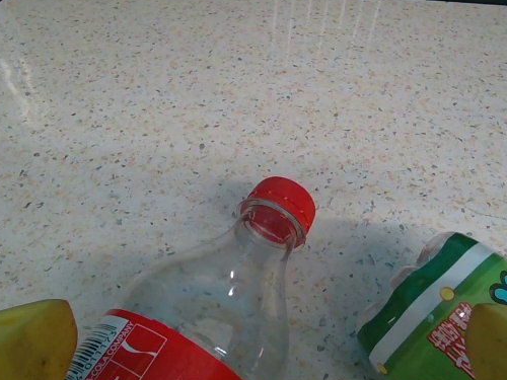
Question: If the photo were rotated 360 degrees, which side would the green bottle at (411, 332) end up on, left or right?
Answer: Right.

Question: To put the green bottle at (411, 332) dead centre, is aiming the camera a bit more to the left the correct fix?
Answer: No.

